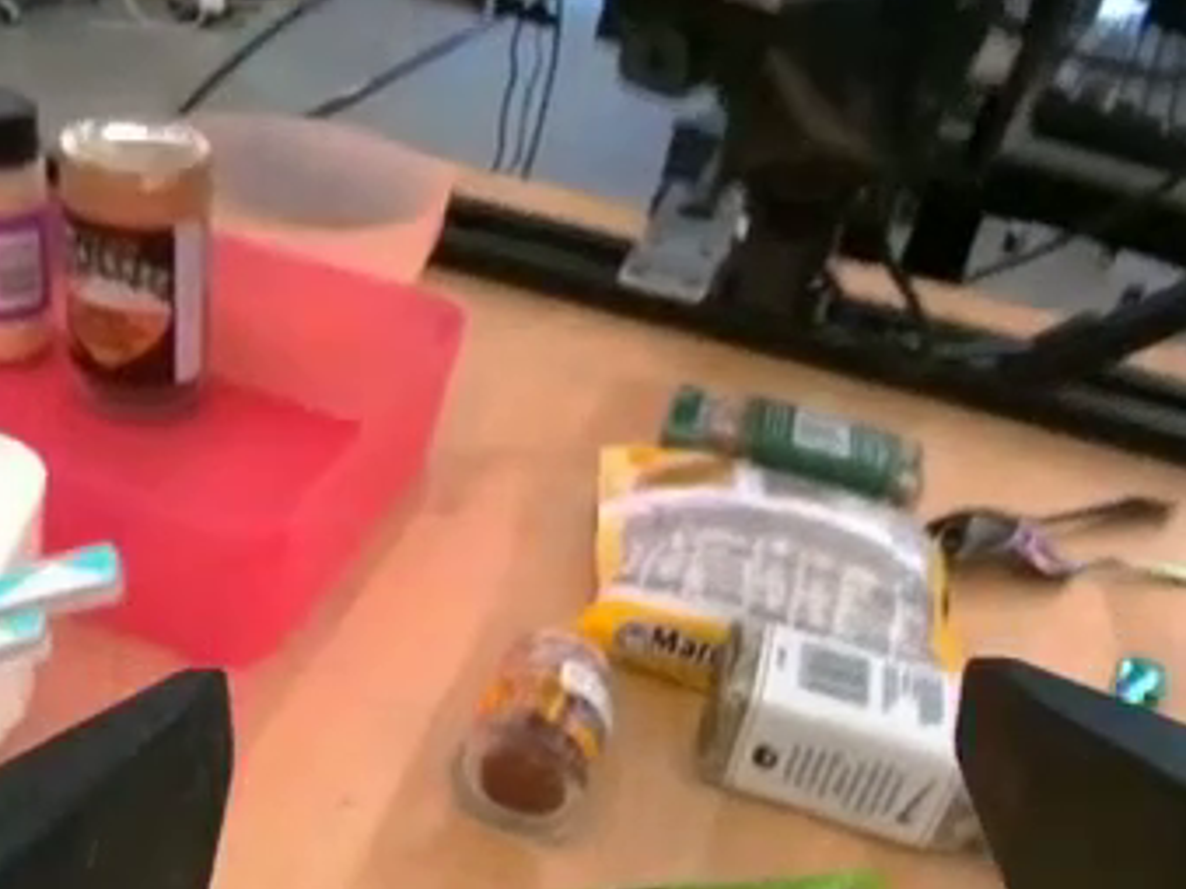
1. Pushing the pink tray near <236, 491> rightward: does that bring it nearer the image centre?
yes
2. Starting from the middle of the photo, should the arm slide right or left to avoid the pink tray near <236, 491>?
right
